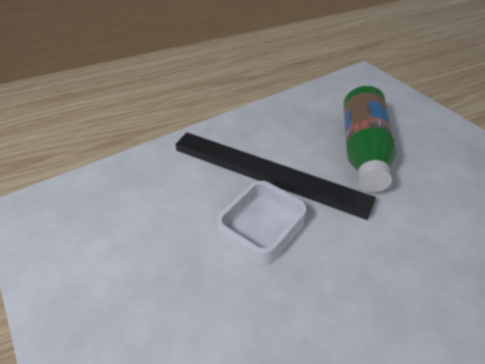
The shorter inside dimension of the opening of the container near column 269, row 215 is 52 millimeters.
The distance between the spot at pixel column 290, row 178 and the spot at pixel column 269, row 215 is 49 millimeters.
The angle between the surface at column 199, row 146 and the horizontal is 1°.
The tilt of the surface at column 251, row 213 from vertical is 90°.
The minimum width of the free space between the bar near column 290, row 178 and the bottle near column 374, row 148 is 3 millimeters.
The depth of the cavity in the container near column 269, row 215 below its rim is 18 millimeters.
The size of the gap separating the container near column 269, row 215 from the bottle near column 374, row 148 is 62 millimeters.
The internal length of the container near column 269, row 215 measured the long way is 62 millimeters.
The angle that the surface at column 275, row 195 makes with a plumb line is 2°.
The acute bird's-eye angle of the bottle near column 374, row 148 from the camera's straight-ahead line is 8°.
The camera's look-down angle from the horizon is 46°.
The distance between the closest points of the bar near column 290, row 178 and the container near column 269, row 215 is 17 millimeters.
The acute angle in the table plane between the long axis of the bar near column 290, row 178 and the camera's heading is 62°.
